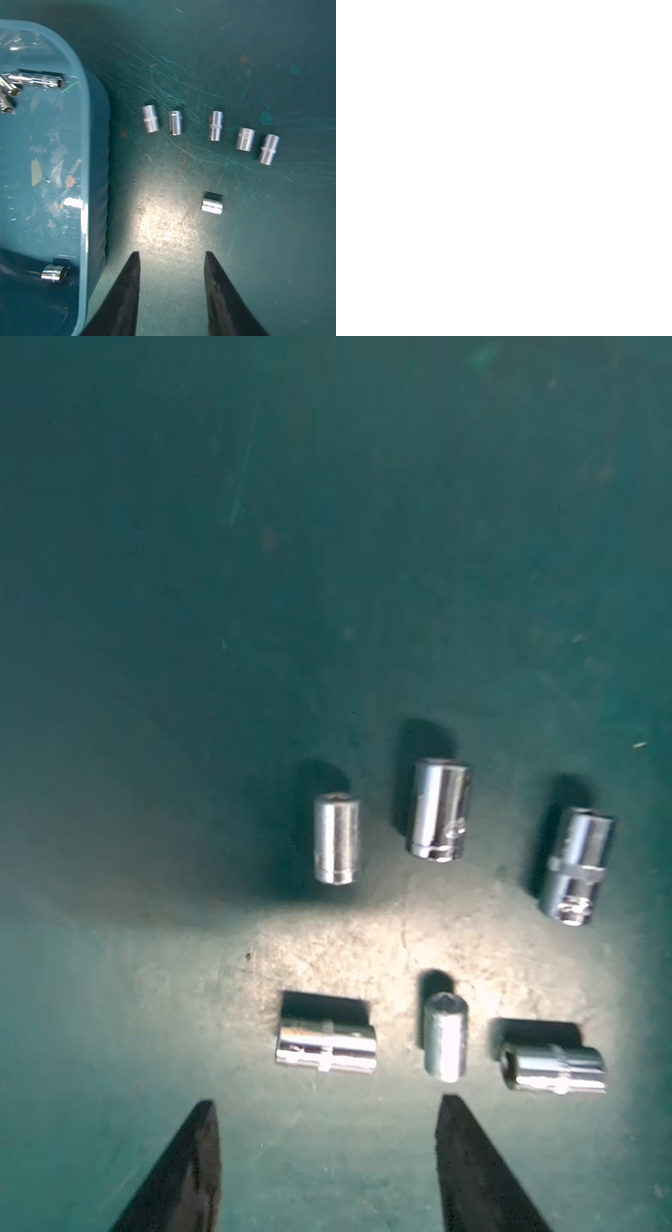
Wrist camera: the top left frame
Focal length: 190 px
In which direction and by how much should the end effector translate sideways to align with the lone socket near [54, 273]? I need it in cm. left 12.4 cm
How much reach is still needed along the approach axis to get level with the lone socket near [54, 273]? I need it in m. 0.071 m
